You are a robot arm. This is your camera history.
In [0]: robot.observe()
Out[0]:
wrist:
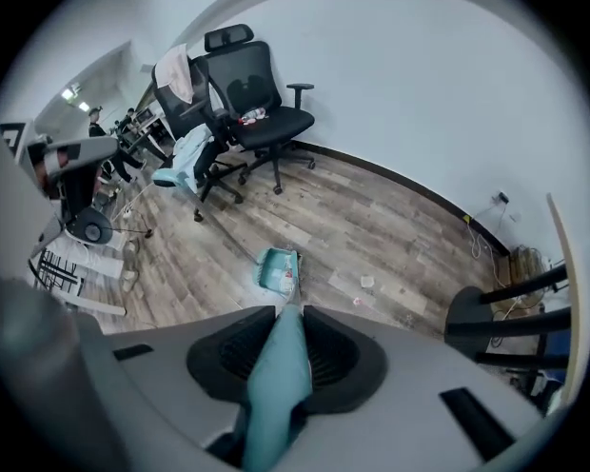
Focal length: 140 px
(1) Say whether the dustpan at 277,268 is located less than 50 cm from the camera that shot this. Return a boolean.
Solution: false
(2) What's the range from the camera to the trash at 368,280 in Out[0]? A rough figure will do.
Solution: 73 cm
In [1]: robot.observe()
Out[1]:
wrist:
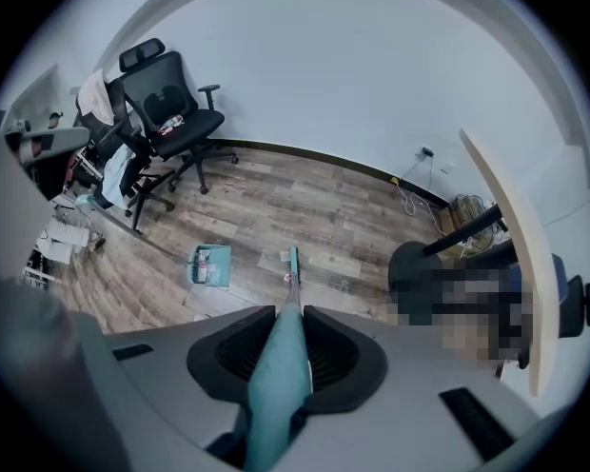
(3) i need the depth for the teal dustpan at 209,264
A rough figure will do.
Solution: 78 cm
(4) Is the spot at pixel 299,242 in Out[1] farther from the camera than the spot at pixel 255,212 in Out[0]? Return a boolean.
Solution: false
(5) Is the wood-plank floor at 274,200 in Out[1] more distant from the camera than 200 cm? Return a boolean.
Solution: false
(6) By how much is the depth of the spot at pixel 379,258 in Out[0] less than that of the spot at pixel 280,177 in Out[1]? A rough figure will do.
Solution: 30 cm
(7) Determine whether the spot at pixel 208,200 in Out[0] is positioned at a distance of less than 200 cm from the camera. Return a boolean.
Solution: true
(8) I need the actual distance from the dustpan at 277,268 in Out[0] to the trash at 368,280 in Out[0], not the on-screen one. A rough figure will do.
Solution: 53 cm
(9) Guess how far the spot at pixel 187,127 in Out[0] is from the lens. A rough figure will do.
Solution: 78 cm
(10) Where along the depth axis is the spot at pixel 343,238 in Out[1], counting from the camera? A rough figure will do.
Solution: 89 cm
